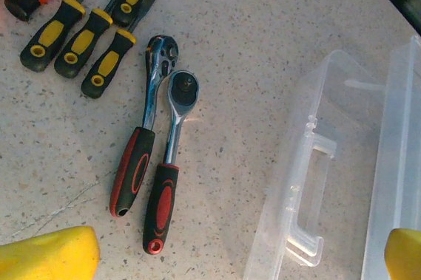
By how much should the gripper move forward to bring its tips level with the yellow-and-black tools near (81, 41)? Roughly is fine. 15 centimeters from the fingertips.
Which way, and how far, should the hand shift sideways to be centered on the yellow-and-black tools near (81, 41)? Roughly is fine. Something like 12 centimeters left.
